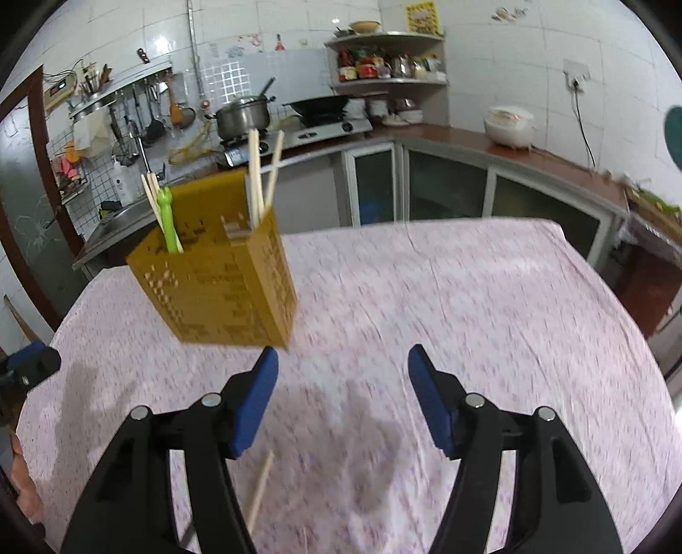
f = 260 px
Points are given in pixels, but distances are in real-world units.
How far apart, point to point, are the point at (269,308) and the point at (326,313)? Tell me briefly.
It's about 84 millimetres.
From the point at (466,287), how far is the point at (289,102)? Tell me briefly.
The distance is about 1546 millimetres.
From where the camera is, is the point at (306,386) the more distant one compared to the point at (143,161)?
nope
For this image, is the camera closer to the point at (269,308) or not, when compared with the point at (289,102)?
yep
distance camera the point at (326,313)
Tell me briefly.
Looks like 297 millimetres.
How far apart are the point at (306,386) and the point at (560,306) in real space, point to point? Tell me briefly.
Roughly 322 millimetres in a straight line.
Is it more than 200 millimetres from the camera to the point at (560,306)?
yep
What distance separates the point at (466,287) from the camera? Tell me briefly.
Somewhere near 300 millimetres.
